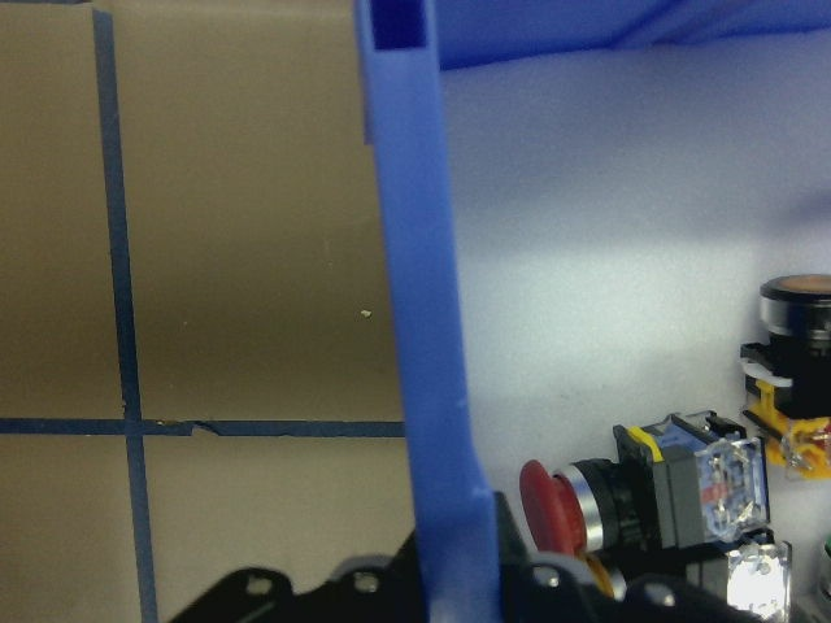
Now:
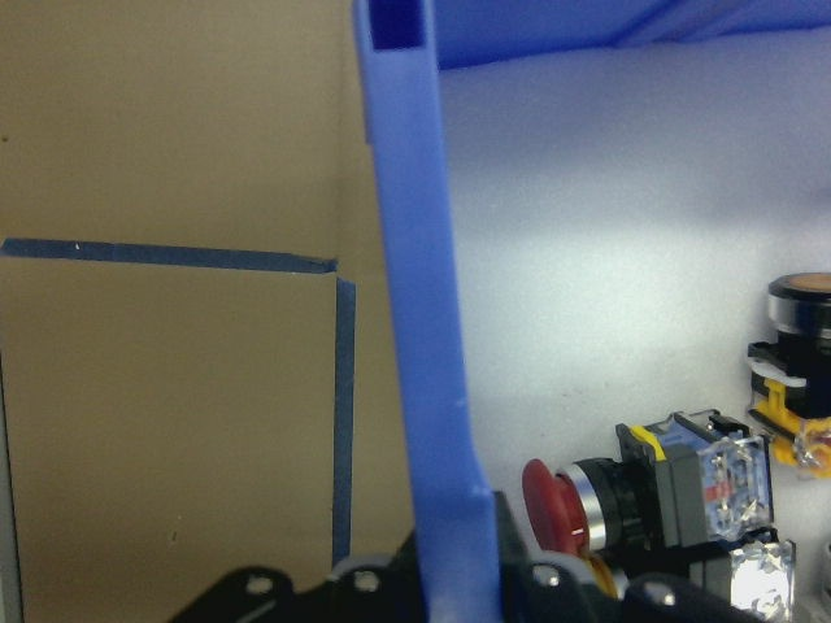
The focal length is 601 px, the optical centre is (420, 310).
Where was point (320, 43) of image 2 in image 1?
out of view
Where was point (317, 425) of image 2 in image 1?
[87, 172]
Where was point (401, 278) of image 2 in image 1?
moved
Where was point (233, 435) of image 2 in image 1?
[2, 186]
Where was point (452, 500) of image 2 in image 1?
moved
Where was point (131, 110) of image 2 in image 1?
out of view
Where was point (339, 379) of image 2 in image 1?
[105, 122]
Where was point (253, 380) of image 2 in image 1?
[18, 127]
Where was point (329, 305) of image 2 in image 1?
[87, 44]
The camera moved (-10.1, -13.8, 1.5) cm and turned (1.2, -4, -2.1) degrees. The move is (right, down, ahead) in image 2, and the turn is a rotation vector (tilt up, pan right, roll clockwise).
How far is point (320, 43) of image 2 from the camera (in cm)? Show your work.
In image 1: out of view, so can't triangulate
Estimated depth ~ 29.7 cm
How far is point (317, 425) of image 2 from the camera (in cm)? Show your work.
In image 1: (87, 172)
Lens distortion: small
Without the rotation = (87, 172) rotated by (-1.2, 4, 2.1) degrees = (146, 179)
Parallax in y = 179 - 425 = -246 px
Pixels from centre = 179 - 310 = -131 px
Depth = (focal length * move down - pixels from centre * move ahead) / parallax = (601 * (-13.8) - (-131) * 1.5) / (-246) = (-8293.8 - (-196.5)) / (-246) = -8097.3 / (-246) = 32.9 cm
